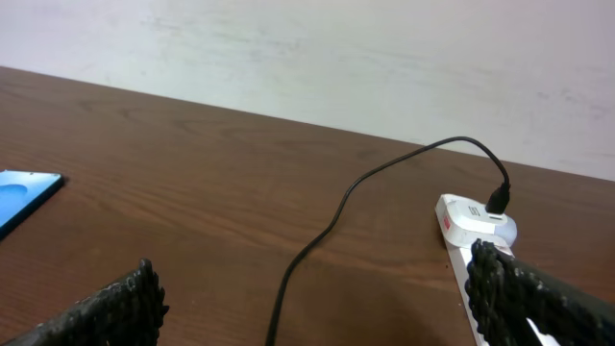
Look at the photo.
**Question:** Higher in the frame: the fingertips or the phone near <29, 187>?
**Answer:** The phone near <29, 187>

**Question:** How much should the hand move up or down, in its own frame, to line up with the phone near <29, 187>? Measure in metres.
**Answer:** Down by 0.092 metres

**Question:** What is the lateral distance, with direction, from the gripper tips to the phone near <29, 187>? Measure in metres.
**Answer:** Left by 0.316 metres

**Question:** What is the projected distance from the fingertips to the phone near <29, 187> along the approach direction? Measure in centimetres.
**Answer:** 23.9 centimetres

